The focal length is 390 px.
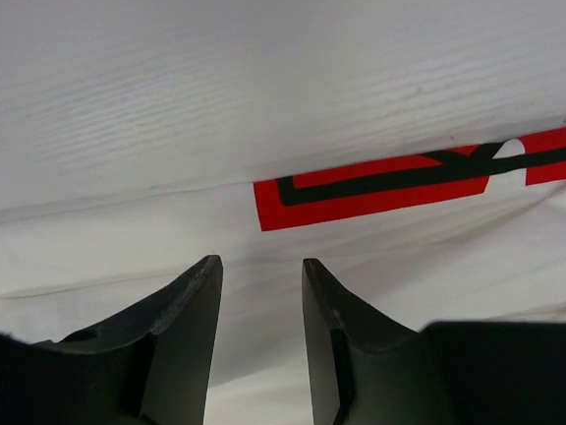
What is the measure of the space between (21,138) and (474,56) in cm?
19.9

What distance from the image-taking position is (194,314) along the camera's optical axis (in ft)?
0.338

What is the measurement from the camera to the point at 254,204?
0.175 m

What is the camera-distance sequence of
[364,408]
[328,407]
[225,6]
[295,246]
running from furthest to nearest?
1. [295,246]
2. [225,6]
3. [328,407]
4. [364,408]

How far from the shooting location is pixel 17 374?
0.120ft

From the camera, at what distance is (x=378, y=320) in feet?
0.279

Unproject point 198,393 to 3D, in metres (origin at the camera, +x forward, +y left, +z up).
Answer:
(0.110, 0.025, -0.053)

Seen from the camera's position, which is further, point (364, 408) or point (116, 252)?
point (116, 252)

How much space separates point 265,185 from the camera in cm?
17.4

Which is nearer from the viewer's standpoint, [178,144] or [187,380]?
[187,380]

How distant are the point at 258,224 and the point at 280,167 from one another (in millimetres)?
28

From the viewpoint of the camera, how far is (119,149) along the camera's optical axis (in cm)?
16.7

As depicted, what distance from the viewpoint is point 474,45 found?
6.57 inches

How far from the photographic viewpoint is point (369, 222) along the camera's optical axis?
0.590ft

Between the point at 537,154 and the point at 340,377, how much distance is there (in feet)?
0.532

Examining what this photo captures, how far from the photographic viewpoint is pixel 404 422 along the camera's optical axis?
47 millimetres

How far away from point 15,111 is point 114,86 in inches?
1.75

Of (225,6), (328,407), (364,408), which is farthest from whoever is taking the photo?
(225,6)

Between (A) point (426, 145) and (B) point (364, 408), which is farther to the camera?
(A) point (426, 145)

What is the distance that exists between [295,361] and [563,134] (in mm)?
165

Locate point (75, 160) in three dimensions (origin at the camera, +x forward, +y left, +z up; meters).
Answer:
(0.166, 0.092, 0.023)

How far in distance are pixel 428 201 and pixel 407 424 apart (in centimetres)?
14.7

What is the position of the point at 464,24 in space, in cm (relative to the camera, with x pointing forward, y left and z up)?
(16.5, -7.7, 8.0)
